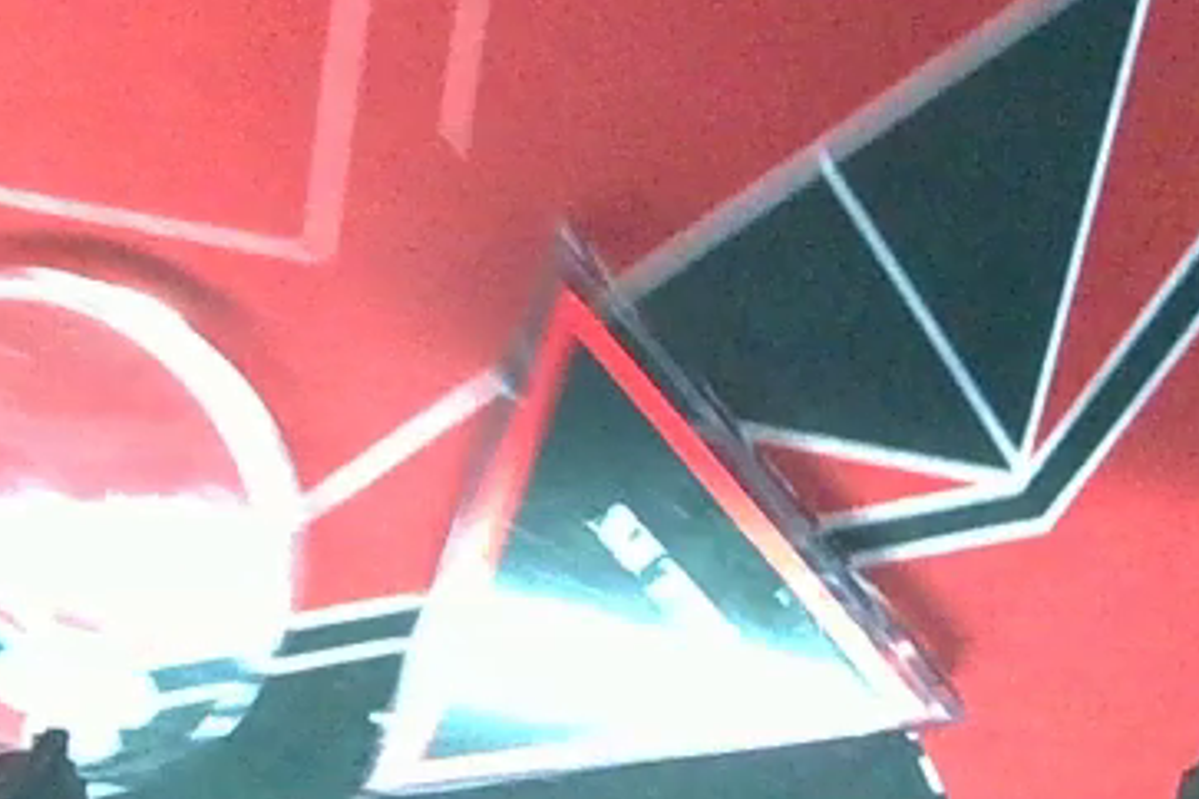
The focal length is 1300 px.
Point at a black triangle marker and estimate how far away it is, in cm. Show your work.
Position in the image: (642, 605)
Opposite edges: (602, 278), (663, 756)
Size in pixels = √((663 − 602)² + (756 − 278)²) = 482 px
Physical size ≈ 5.4 cm
Depth = focal length × physical size ÷ size in pixels = 1300 × 5.4 ÷ 482 = 14.6 cm
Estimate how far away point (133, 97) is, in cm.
13.9
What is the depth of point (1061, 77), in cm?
13.3
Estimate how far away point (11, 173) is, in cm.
14.1
